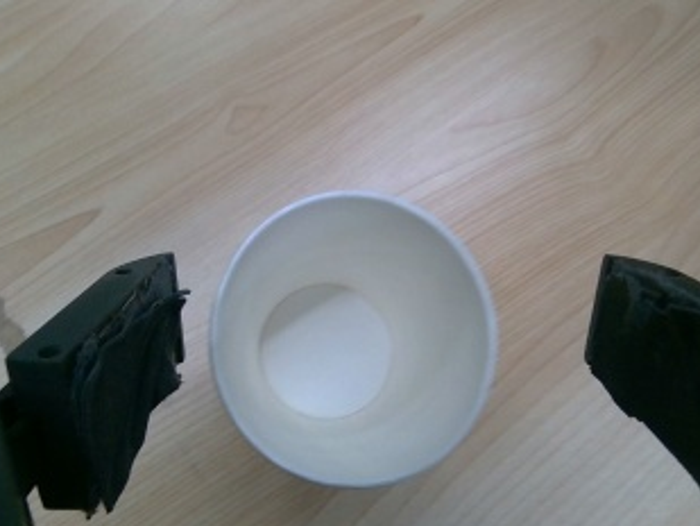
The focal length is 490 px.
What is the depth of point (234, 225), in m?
0.207
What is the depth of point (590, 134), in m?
0.236
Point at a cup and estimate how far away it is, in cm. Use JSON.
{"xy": [354, 338], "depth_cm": 20.1}
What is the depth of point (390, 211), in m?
0.137
